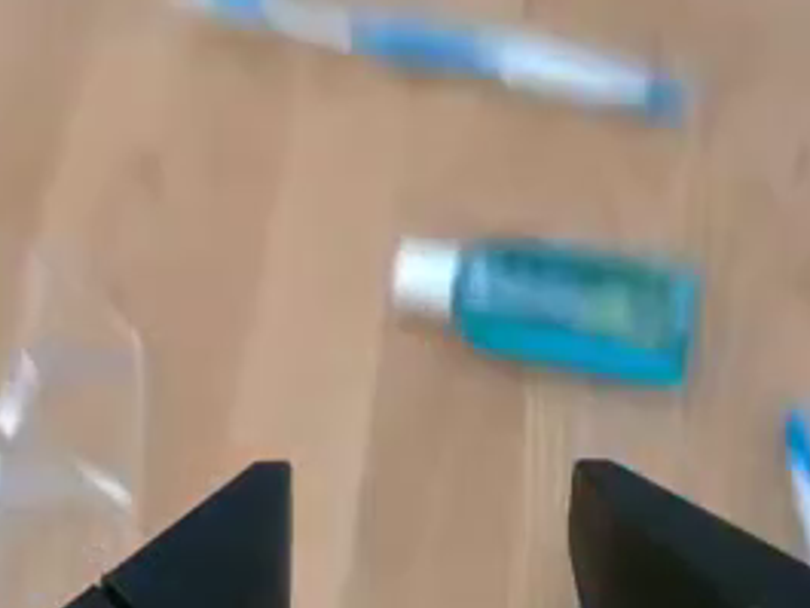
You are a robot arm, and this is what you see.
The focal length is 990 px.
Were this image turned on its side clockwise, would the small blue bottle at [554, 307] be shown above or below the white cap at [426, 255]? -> below
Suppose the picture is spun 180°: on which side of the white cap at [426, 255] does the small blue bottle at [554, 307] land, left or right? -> left
